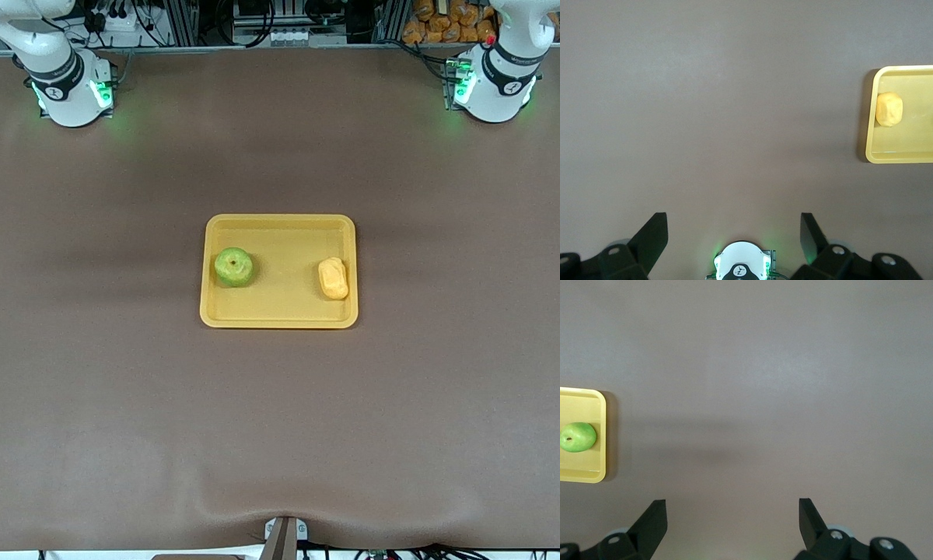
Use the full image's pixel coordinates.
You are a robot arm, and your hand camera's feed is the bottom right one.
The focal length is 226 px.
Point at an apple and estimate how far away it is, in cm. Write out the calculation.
Pixel: (578, 437)
Opposite edges: (578, 422), (578, 452)
Span in the image = 452 − 422 = 30 px
Physical span ≈ 7.8 cm
Distance from the camera = focal length × physical span ÷ span in the image = 226 × 7.8 ÷ 30 = 58.8 cm
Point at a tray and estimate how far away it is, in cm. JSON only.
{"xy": [602, 438], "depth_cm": 61.2}
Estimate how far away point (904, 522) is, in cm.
67.7
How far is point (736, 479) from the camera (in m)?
0.661
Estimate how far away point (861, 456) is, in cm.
65.2
